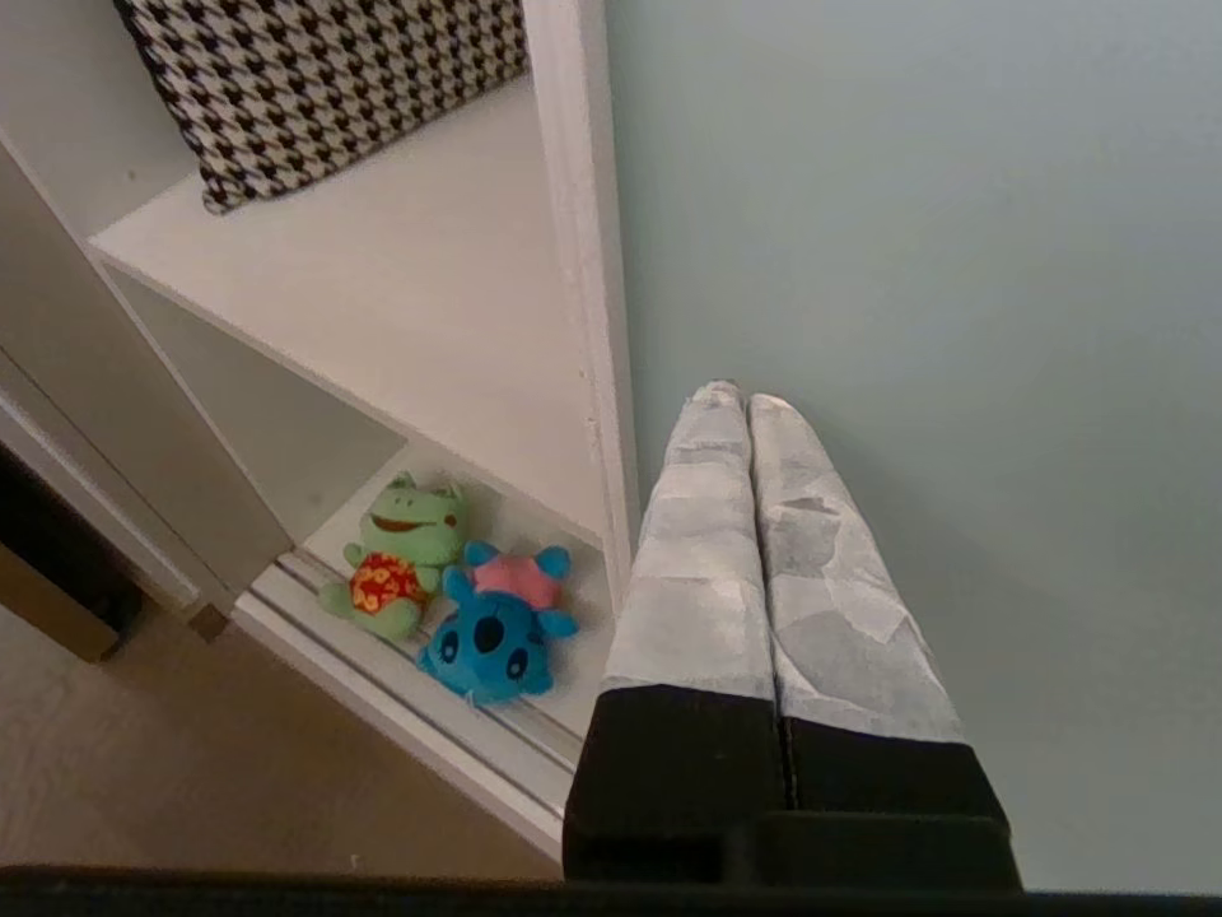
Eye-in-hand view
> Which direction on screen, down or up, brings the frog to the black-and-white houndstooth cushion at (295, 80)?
up
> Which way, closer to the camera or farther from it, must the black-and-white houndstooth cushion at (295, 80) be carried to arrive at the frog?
farther
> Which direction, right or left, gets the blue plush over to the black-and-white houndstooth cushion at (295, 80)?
left
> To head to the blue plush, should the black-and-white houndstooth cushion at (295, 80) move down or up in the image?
down
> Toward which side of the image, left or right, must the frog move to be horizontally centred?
right
